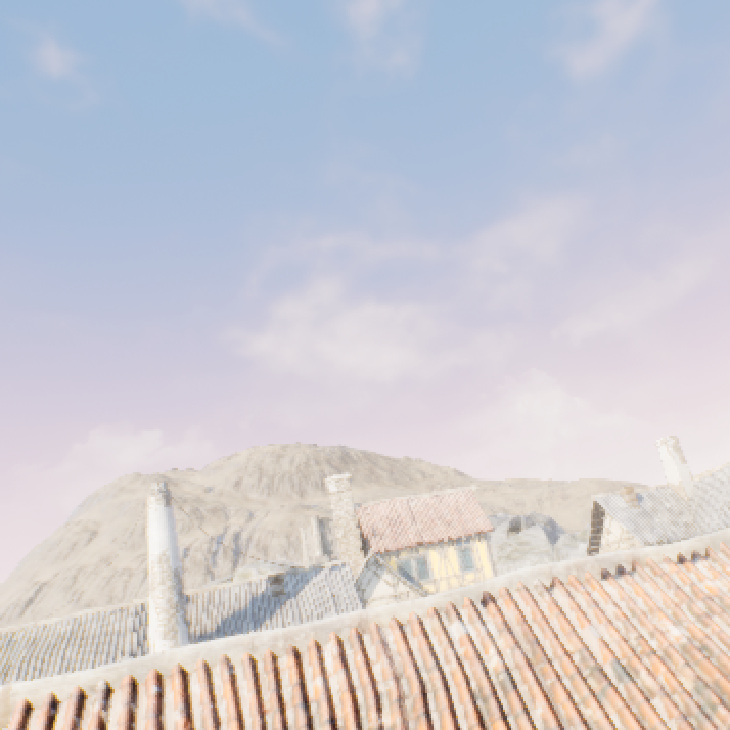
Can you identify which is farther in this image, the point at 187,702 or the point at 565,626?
the point at 565,626

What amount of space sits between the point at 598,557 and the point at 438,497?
3187 cm

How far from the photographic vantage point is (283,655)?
5.75 meters

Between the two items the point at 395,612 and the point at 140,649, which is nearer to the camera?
the point at 395,612

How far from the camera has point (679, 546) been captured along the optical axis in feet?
21.6

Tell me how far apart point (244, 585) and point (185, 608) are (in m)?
3.91

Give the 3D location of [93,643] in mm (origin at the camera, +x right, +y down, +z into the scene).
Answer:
(-8892, 9539, 22871)

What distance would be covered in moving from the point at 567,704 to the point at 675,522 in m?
28.9

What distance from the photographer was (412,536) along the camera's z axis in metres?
34.6

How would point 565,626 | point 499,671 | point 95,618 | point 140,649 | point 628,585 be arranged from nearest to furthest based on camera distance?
point 499,671 < point 565,626 < point 628,585 < point 140,649 < point 95,618

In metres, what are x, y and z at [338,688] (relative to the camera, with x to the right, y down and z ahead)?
(-0.19, 2.71, 5.32)

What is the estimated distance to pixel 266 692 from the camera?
5382mm

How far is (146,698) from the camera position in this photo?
5.39 m

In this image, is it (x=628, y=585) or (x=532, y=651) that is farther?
(x=628, y=585)

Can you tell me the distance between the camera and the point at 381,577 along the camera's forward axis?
33.5m

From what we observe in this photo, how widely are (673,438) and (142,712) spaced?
110 ft

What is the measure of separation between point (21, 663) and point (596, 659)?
22.4 meters

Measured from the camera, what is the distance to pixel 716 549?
6603mm

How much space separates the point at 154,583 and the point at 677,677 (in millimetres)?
19262

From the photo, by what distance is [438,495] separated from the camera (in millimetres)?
37829

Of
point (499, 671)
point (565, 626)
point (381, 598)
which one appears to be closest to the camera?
point (499, 671)

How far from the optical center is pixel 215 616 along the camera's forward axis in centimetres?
2349

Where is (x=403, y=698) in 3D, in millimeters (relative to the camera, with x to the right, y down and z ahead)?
(333, 2752, 5157)
